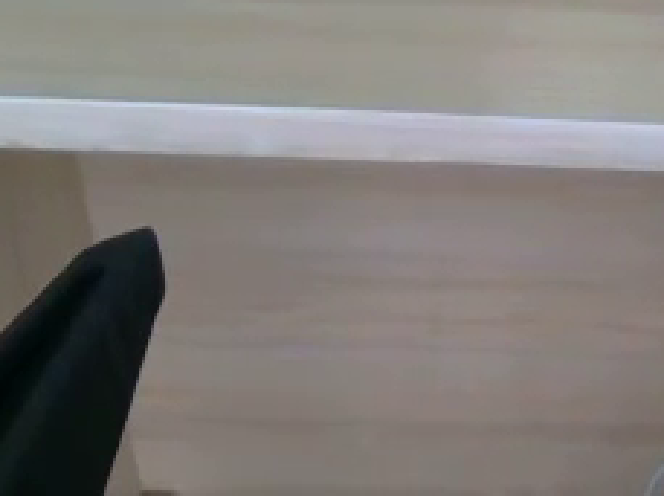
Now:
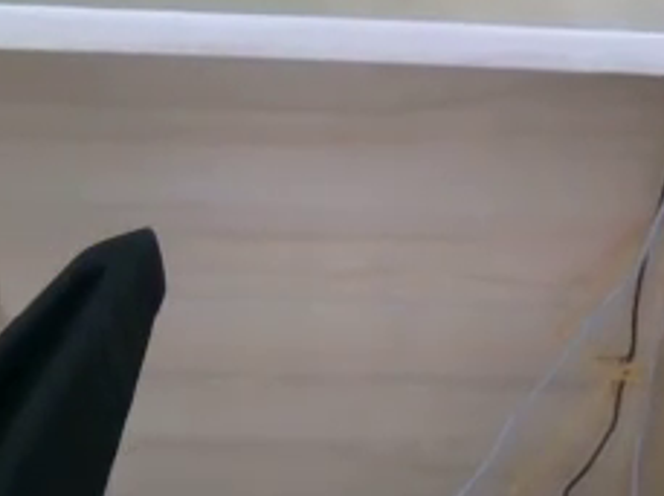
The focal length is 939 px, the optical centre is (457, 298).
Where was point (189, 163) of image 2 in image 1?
[335, 212]
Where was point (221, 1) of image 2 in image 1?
[599, 101]
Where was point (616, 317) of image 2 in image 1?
out of view
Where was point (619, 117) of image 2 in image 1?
out of view
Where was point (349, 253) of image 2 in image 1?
[494, 304]
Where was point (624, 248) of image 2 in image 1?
out of view
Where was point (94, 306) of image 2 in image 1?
on the gripper
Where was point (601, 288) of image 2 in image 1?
out of view
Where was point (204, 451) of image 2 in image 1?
out of view
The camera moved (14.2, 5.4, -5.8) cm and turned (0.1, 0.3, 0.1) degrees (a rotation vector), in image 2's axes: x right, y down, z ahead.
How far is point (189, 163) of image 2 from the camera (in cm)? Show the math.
Same point in image 1: (335, 212)
Lens distortion: small
Corrected for the turn = (335, 212) rotated by (-0.1, -0.3, -0.1) degrees = (330, 214)
Parallax in x = 330 - 189 = 141 px
Pixels from centre = 330 - 457 = -127 px
Depth = (focal length * move right - pixels from centre * move ahead) / parallax = (939 * 14.2 - (-127) * (-5.8)) / 141 = (13333.8 - 736.6) / 141 = 12597.2 / 141 = 89.3 cm
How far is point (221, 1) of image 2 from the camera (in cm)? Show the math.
Same point in image 1: (599, 101)
Lens distortion: small
Corrected for the turn = (599, 101) rotated by (-0.1, -0.3, -0.1) degrees = (594, 103)
Parallax in x = 594 - 221 = 373 px
Pixels from centre = 594 - 457 = 137 px
Depth = (focal length * move right - pixels from centre * move ahead) / parallax = (939 * 14.2 - 137 * (-5.8)) / 373 = (13333.8 - (-794.6)) / 373 = 14128.4 / 373 = 37.9 cm
